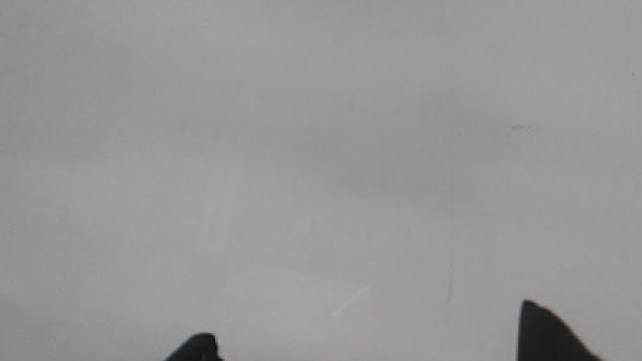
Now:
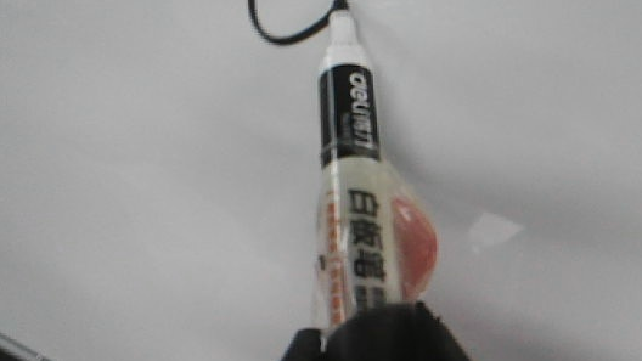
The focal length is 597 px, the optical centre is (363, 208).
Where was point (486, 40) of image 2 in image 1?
[250, 0]
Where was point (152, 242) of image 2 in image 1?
[34, 219]
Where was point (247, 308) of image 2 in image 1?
[119, 256]
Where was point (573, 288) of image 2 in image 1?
[333, 153]
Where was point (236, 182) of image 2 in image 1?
[104, 140]
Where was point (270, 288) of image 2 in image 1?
[137, 229]
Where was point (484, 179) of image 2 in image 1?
[268, 90]
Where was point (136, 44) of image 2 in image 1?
[24, 47]
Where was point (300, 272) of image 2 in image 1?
[160, 205]
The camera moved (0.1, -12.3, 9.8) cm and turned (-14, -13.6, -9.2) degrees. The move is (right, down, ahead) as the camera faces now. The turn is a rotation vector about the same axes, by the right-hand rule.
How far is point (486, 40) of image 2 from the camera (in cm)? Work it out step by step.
Match in image 1: (250, 0)
Lens distortion: small
Without the rotation = (250, 0) rotated by (14, 13.6, 9.2) degrees = (439, -185)
Parallax in y = -185 - 40 = -225 px
Pixels from centre = -185 - 208 = -393 px
Depth = (focal length * move down - pixels from centre * move ahead) / parallax = (597 * (-12.3) - (-393) * 9.8) / (-225) = (-7343.1 - (-3851.4)) / (-225) = -3491.7 / (-225) = 15.5 cm
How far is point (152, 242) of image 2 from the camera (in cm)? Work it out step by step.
Match in image 1: (34, 219)
Lens distortion: small
Without the rotation = (34, 219) rotated by (14, 13.6, 9.2) degrees = (206, 37)
Parallax in y = 37 - 242 = -205 px
Pixels from centre = 37 - 208 = -171 px
Depth = (focal length * move down - pixels from centre * move ahead) / parallax = (597 * (-12.3) - (-171) * 9.8) / (-205) = (-7343.1 - (-1675.8)) / (-205) = -5667.3 / (-205) = 27.6 cm
